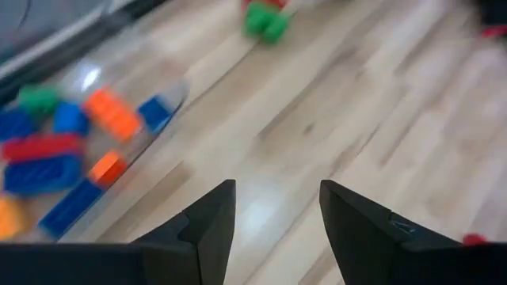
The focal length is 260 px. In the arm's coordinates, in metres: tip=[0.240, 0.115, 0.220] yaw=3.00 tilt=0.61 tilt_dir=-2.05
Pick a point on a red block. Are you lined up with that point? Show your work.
Red block: pixel (37, 146)
Going straight down, the gripper lands at: (222, 198)
Gap right in the image ~ -0.200 m
Gap up in the image ~ 0.051 m
Image right, in the arm's axes = (cos(yaw), sin(yaw)) = (cos(3.00), sin(3.00)) = (-0.990, 0.141)
Image up, in the arm's axes = (-sin(yaw), cos(yaw)) = (-0.141, -0.990)
Move = gap right * image right + gap up * image up = -0.200 * (-0.990, 0.141) + 0.051 * (-0.141, -0.990) = (0.191, -0.079) m
Target = tip + move = (0.240, 0.115) + (0.191, -0.079) = (0.431, 0.036) m
Length of the move = sqrt(0.191**2 + (-0.079)**2) = 0.207 m
Lined up (within 0.02 m)? 0.207 >= 0.02, so no
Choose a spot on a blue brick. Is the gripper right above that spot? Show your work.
Blue brick: pixel (71, 122)
Going straight down, the gripper lands at: (222, 198)
Gap right in the image ~ -0.173 m
Gap up in the image ~ 0.080 m
Image right, in the arm's axes = (cos(yaw), sin(yaw)) = (cos(3.00), sin(3.00)) = (-0.990, 0.141)
Image up, in the arm's axes = (-sin(yaw), cos(yaw)) = (-0.141, -0.990)
Move = gap right * image right + gap up * image up = -0.173 * (-0.990, 0.141) + 0.080 * (-0.141, -0.990) = (0.160, -0.104) m
Target = tip + move = (0.240, 0.115) + (0.160, -0.104) = (0.400, 0.011) m
Length of the move = sqrt(0.160**2 + (-0.104)**2) = 0.191 m
Lined up (within 0.02 m)? 0.191 >= 0.02, so no
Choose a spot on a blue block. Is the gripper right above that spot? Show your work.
Blue block: pixel (85, 194)
Going straight down, the gripper lands at: (222, 198)
Gap right in the image ~ -0.152 m
Gap up in the image ~ 0.003 m
Image right, in the arm's axes = (cos(yaw), sin(yaw)) = (cos(3.00), sin(3.00)) = (-0.990, 0.141)
Image up, in the arm's axes = (-sin(yaw), cos(yaw)) = (-0.141, -0.990)
Move = gap right * image right + gap up * image up = -0.152 * (-0.990, 0.141) + 0.003 * (-0.141, -0.990) = (0.150, -0.024) m
Target = tip + move = (0.240, 0.115) + (0.150, -0.024) = (0.390, 0.091) m
Length of the move = sqrt(0.150**2 + (-0.024)**2) = 0.152 m
Lined up (within 0.02 m)? 0.152 >= 0.02, so no
